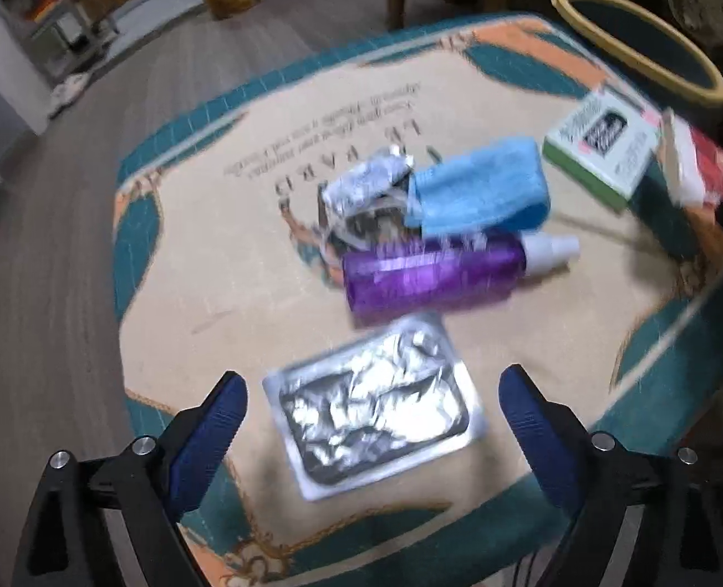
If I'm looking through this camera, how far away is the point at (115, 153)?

0.662 meters.

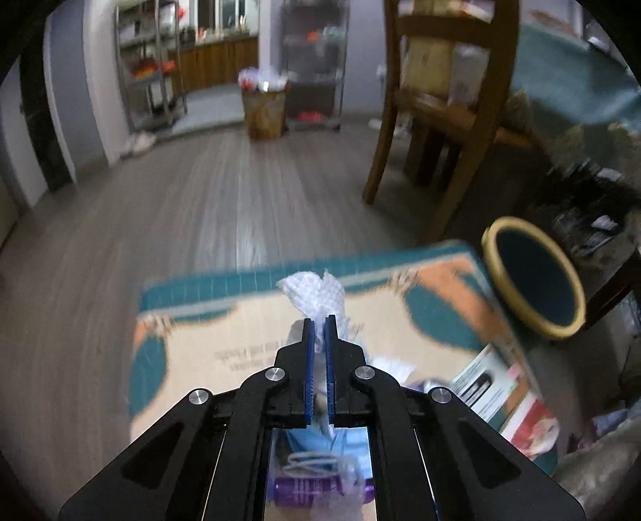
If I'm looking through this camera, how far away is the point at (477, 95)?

0.419 meters.

